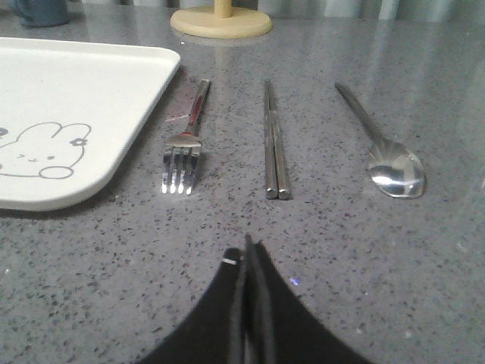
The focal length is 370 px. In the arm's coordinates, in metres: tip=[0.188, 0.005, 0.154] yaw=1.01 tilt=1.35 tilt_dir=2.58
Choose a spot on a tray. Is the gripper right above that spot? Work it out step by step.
Tray: at (78, 100)
Going straight down, the gripper lands at: (251, 360)
Gap right in the picture: about -0.142 m
Gap up in the picture: about 0.221 m
Picture right, in the arm's axes = (cos(yaw), sin(yaw)) = (cos(1.01), sin(1.01)) = (0.532, 0.847)
Picture up, in the arm's axes = (-sin(yaw), cos(yaw)) = (-0.847, 0.532)
Move = gap right * picture right + gap up * picture up = -0.142 * (0.532, 0.847) + 0.221 * (-0.847, 0.532) = (-0.263, -0.003) m
Goal = tip + move = (0.188, 0.005) + (-0.263, -0.003) = (-0.075, 0.002) m
Length of the move = sqrt((-0.263)^2 + (-0.003)^2) = 0.263 m
Lined up (within 0.02 m)? 0.263 >= 0.02, so no
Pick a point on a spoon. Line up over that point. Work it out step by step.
Spoon: at (396, 170)
Going straight down, the gripper lands at: (251, 360)
Gap right in the picture: about 0.101 m
Gap up in the picture: about 0.133 m
Picture right, in the arm's axes = (cos(yaw), sin(yaw)) = (cos(1.01), sin(1.01)) = (0.532, 0.847)
Picture up, in the arm's axes = (-sin(yaw), cos(yaw)) = (-0.847, 0.532)
Move = gap right * picture right + gap up * picture up = 0.101 * (0.532, 0.847) + 0.133 * (-0.847, 0.532) = (-0.059, 0.156) m
Goal = tip + move = (0.188, 0.005) + (-0.059, 0.156) = (0.129, 0.161) m
Length of the move = sqrt((-0.059)^2 + 0.156^2) = 0.167 m
Lined up before moving (within 0.02 m)? 0.167 >= 0.02, so no
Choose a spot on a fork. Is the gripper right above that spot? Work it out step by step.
Fork: at (183, 147)
Going straight down, the gripper lands at: (251, 360)
Gap right in the picture: about -0.041 m
Gap up in the picture: about 0.131 m
Picture right, in the arm's axes = (cos(yaw), sin(yaw)) = (cos(1.01), sin(1.01)) = (0.532, 0.847)
Picture up, in the arm's axes = (-sin(yaw), cos(yaw)) = (-0.847, 0.532)
Move = gap right * picture right + gap up * picture up = -0.041 * (0.532, 0.847) + 0.131 * (-0.847, 0.532) = (-0.133, 0.035) m
Goal = tip + move = (0.188, 0.005) + (-0.133, 0.035) = (0.055, 0.040) m
Length of the move = sqrt((-0.133)^2 + 0.035^2) = 0.138 m
Lined up (within 0.02 m)? 0.138 >= 0.02, so no
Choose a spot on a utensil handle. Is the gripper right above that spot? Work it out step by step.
Utensil handle: at (371, 128)
Going straight down, the gripper lands at: (251, 360)
Gap right in the picture: about 0.100 m
Gap up in the picture: about 0.191 m
Picture right, in the arm's axes = (cos(yaw), sin(yaw)) = (cos(1.01), sin(1.01)) = (0.532, 0.847)
Picture up, in the arm's axes = (-sin(yaw), cos(yaw)) = (-0.847, 0.532)
Move = gap right * picture right + gap up * picture up = 0.100 * (0.532, 0.847) + 0.191 * (-0.847, 0.532) = (-0.109, 0.186) m
Goal = tip + move = (0.188, 0.005) + (-0.109, 0.186) = (0.079, 0.191) m
Length of the move = sqrt((-0.109)^2 + 0.186^2) = 0.216 m
Lined up (within 0.02 m)? 0.216 >= 0.02, so no
